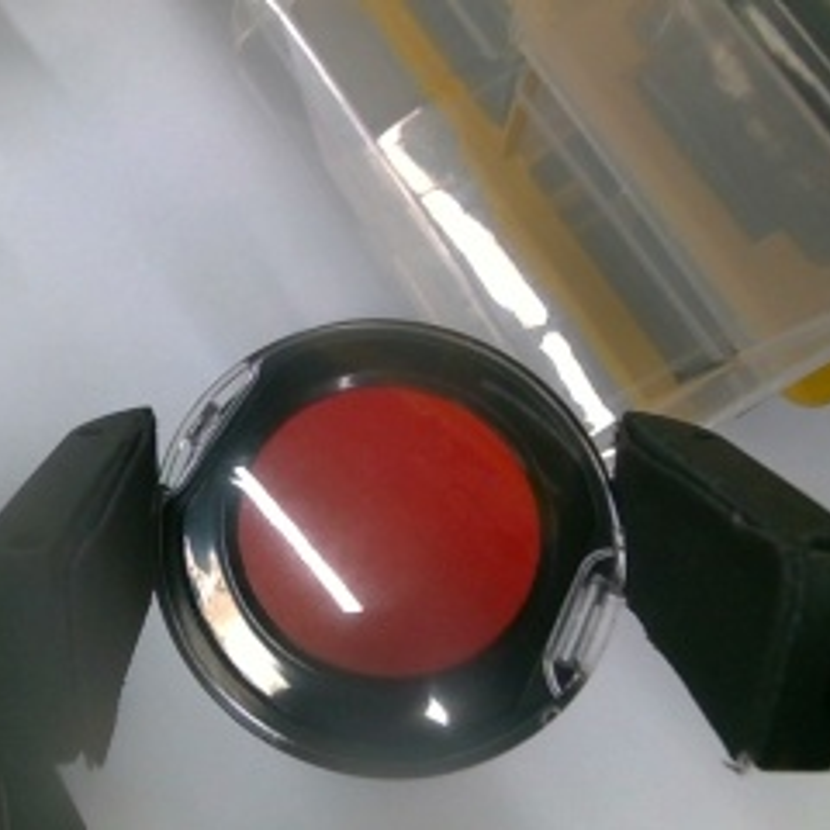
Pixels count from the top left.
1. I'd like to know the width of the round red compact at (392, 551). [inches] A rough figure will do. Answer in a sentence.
The estimated width of the round red compact at (392, 551) is 2 in.
